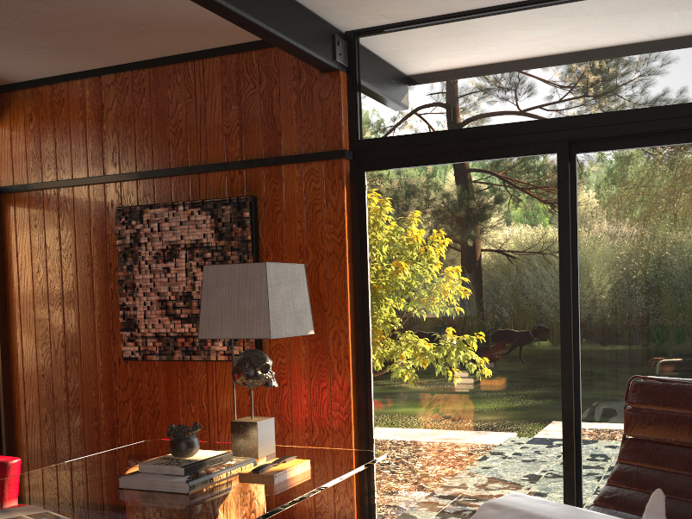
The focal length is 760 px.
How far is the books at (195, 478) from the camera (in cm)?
258.7
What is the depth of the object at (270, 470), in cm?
259.0
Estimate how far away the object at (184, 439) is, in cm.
260.6
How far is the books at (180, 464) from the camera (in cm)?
259.5
